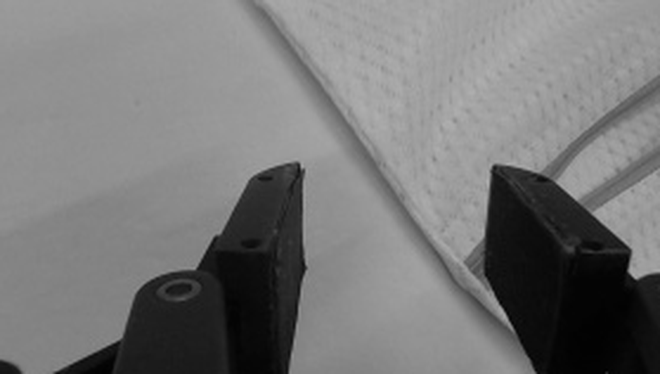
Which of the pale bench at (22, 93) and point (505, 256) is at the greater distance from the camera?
The pale bench at (22, 93)

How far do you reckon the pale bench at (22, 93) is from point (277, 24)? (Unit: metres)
0.078 metres

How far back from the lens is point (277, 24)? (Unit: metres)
0.171 metres

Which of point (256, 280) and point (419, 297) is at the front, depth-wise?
Point (256, 280)

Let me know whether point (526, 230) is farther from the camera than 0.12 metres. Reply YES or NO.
NO

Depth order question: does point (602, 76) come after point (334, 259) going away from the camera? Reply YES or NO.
YES

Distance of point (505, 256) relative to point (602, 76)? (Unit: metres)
0.129 metres

